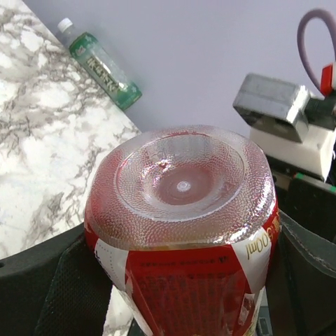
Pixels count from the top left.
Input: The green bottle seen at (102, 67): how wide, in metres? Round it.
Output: Best guess: 0.06m.
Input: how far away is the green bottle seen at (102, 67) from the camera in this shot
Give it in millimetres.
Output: Around 657mm.
